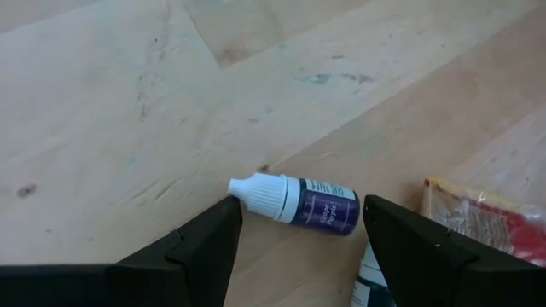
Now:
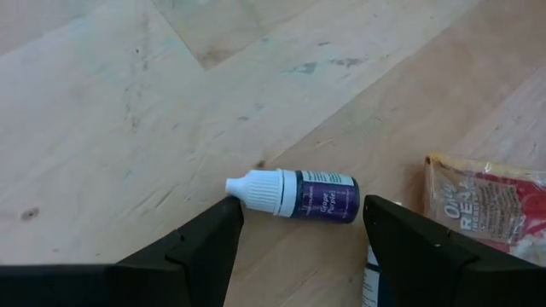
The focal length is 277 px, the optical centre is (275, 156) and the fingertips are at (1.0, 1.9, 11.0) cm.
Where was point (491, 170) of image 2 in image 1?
[485, 200]
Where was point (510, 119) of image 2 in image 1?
[507, 153]
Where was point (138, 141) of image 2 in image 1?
[145, 130]
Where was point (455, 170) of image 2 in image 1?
[451, 195]
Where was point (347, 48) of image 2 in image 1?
[360, 64]
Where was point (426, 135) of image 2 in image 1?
[426, 158]
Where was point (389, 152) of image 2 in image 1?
[390, 170]
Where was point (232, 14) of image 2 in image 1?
[255, 17]
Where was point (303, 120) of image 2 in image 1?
[310, 129]
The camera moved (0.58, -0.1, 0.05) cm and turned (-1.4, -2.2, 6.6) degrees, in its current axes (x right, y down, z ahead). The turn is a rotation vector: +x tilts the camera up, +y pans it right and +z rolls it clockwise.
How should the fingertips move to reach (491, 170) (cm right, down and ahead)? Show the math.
Match in image 1: (485, 200)
Lens distortion: small
With the camera's turn undone = (485, 200) rotated by (1.4, 2.2, -6.6) degrees = (505, 169)
Disparity in x = 505 − 491 = 14 px
Pixels from centre = 505 − 275 = 230 px
Depth = (focal length × move right − pixels from centre × move ahead) / disparity = (277 × 0.58 − 230 × 0.05) / 14 = (160.66 − 11.5) / 14 = 149.16 / 14 = 10.7 cm
Right of the camera ≈ 8.5 cm
Down from the camera ≈ 0.6 cm
From the fingertips = (right, down, depth) − fingertips = (8.5, 0.6, 10.7) − (1.0, 1.9, 11.0) = (7.5, -1.3, -0.3) cm
Is that point where the fingertips would close? no
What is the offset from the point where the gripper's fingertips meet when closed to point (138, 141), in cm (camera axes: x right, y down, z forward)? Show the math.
Match in image 1: (145, 130)
Lens distortion: small
With the camera's turn undone = (145, 130) rotated by (1.4, 2.2, -6.6) degrees = (155, 138)
Disparity in x = 155 − 138 = 17 px
Pixels from centre = 155 − 275 = -120 px
Depth = (focal length × move right − pixels from centre × move ahead) / disparity = (277 × 0.58 − (-120) × 0.05) / 17 = (160.66 − (-6)) / 17 = 166.66 / 17 = 9.8 cm
Right of the camera = (x − centre x) × depth / focal length = (138 − 275) × 9.8 / 277 = -4.8 cm
Down from the camera = (y − centre y) × depth / focal length = (141 − 156) × 9.8 / 277 = -0.5 cm
From the fingertips = (right, down, depth) − fingertips = (-4.8, -0.5, 9.8) − (1.0, 1.9, 11.0) = (-5.8, -2.4, -1.2) cm
Is that point where the fingertips would close? no
